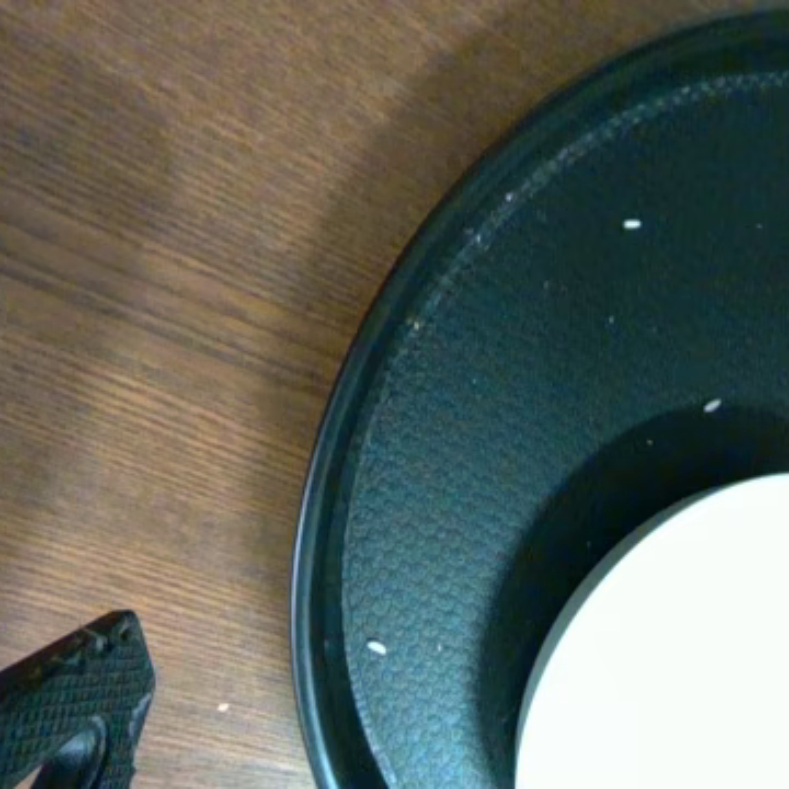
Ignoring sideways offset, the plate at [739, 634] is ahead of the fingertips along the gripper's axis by 13 cm.
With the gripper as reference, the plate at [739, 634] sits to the right.
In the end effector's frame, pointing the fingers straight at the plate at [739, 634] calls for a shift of 9 cm right and 13 cm down.
